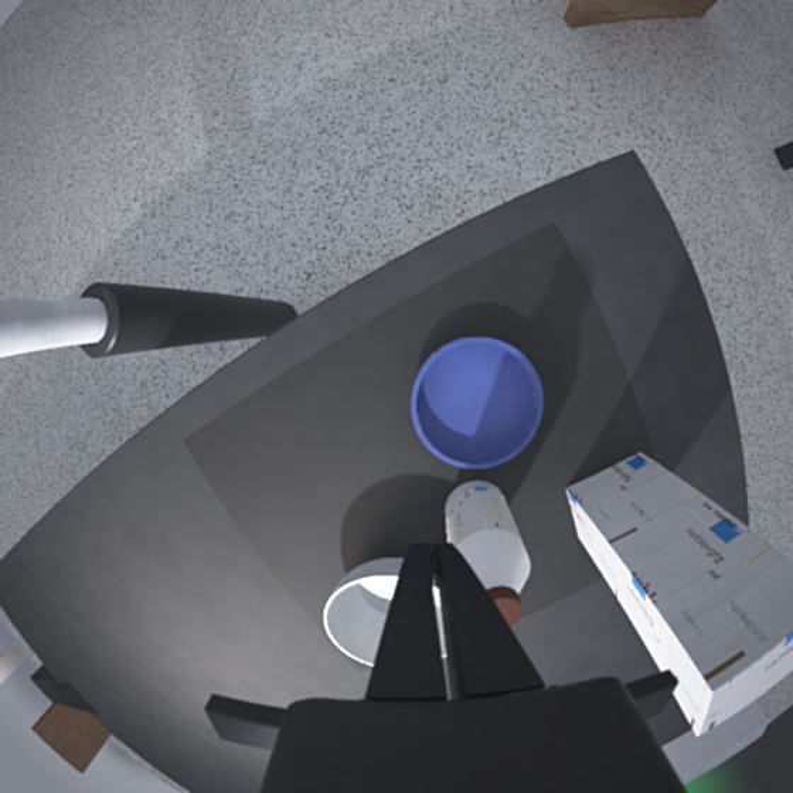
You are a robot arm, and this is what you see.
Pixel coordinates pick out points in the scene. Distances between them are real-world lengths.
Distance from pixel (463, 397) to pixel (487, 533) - 4.9 inches
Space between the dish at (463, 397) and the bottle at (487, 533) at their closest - 0.8 inches
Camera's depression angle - 78°
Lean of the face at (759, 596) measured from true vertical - 0°
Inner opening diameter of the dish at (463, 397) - 4.2 inches
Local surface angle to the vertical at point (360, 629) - 25°
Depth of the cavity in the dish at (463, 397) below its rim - 0.7 inches
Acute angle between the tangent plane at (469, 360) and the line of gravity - 90°
